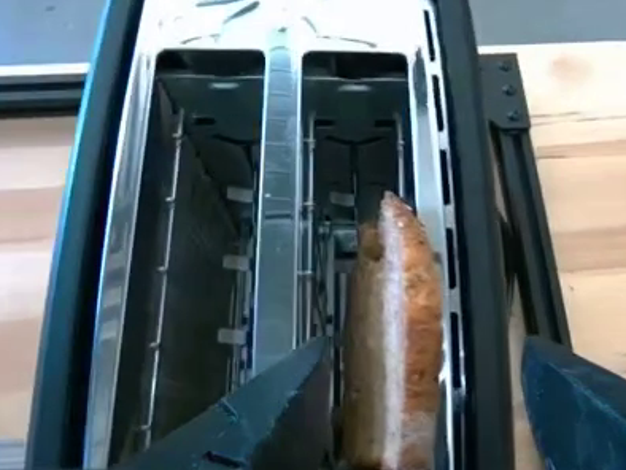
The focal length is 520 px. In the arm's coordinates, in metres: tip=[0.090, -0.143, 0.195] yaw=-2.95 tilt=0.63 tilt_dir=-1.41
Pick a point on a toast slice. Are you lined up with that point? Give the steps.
Toast slice: at (393, 337)
Where the gripper would land if lowered straight down: (425, 379)
Error right in the picture ≈ -0.009 m
Error up in the picture ≈ 0.011 m
Picture right, in the arm's axes = (cos(yaw), sin(yaw)) = (cos(-2.95), sin(-2.95)) = (-0.982, -0.190)
Picture up, in the arm's axes = (-sin(yaw), cos(yaw)) = (0.190, -0.982)
Move = error right * picture right + error up * picture up = -0.009 * (-0.982, -0.190) + 0.011 * (0.190, -0.982) = (0.011, -0.009) m
Goal = tip + move = (0.090, -0.143) + (0.011, -0.009) = (0.101, -0.152) m
Length of the move = sqrt(0.011^2 + (-0.009)^2) = 0.014 m
Lined up (within 0.02 m)? 0.014 < 0.02, so yes
